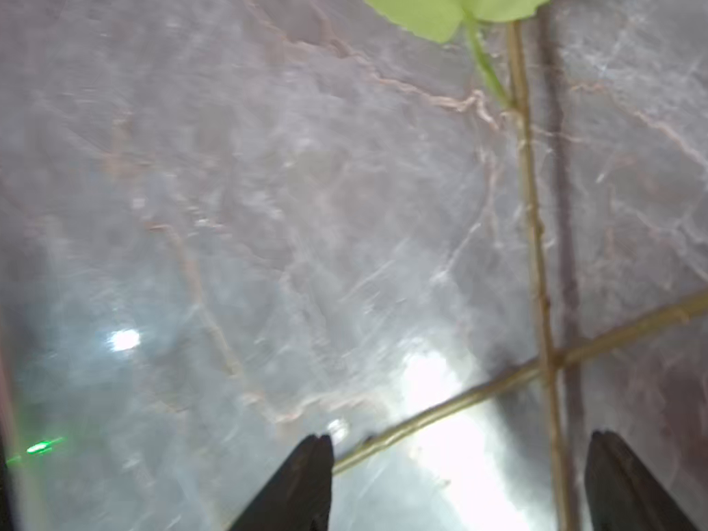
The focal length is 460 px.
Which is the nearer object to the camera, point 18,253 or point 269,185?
point 269,185

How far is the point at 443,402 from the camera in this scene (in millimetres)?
143

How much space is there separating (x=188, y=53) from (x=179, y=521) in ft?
0.58

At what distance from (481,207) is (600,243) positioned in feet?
0.12

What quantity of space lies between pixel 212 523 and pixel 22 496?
0.12m

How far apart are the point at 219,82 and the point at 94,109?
0.282ft

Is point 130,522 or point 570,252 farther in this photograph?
point 130,522

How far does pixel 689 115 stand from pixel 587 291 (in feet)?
0.17

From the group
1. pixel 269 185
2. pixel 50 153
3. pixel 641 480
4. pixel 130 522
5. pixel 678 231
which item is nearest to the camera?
pixel 641 480

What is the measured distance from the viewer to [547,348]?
12.3cm

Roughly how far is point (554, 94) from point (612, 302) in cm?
5.8

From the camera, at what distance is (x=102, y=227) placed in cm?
24.5

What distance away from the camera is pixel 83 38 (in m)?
0.27

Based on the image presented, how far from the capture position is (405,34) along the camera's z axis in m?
0.15

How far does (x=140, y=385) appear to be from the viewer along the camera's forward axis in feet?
0.73

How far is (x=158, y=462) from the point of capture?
214mm

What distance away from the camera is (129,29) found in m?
0.24

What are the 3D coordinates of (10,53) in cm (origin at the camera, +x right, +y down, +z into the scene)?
(-19.5, -11.9, 30.7)

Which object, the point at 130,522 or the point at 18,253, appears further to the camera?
the point at 18,253

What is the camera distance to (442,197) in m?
0.14

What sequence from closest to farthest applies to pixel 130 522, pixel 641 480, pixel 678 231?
1. pixel 641 480
2. pixel 678 231
3. pixel 130 522

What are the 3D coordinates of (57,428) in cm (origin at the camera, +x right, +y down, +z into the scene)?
(-12.8, 6.6, 25.4)

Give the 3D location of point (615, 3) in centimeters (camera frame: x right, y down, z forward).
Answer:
(7.5, -7.0, 11.3)
